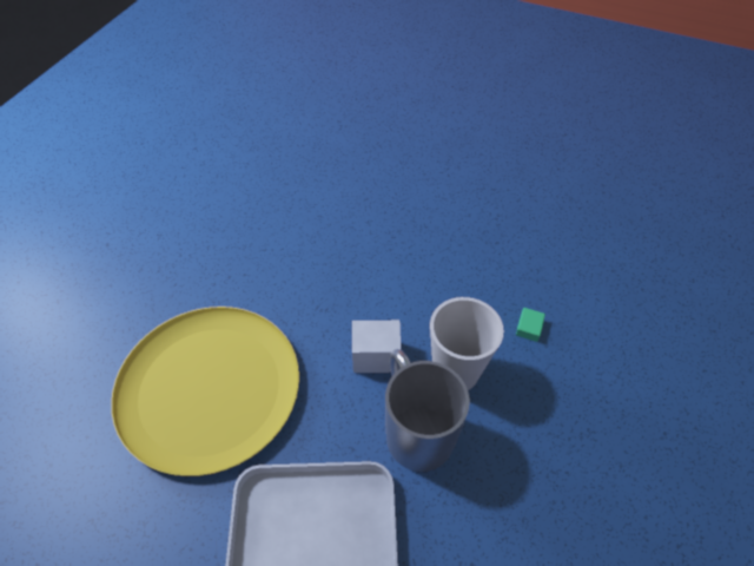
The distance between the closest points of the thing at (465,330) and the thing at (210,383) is 13.6 centimetres.
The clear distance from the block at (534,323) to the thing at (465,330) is 5.6 centimetres.
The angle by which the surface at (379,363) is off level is 90 deg.
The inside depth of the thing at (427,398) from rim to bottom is 8.8 centimetres.
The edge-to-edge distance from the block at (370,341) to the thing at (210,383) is 5.6 centimetres.
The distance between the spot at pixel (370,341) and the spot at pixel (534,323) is 18.3 centimetres.
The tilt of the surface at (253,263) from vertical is 90 deg.
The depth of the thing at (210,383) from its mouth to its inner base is 1.2 centimetres.
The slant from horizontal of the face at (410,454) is 88 deg.
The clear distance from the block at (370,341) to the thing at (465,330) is 3.0 centimetres.
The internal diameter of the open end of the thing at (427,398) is 6.5 centimetres.
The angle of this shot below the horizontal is 54 deg.
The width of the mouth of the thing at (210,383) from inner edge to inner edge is 18.2 centimetres.
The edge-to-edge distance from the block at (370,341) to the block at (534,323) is 12.9 centimetres.
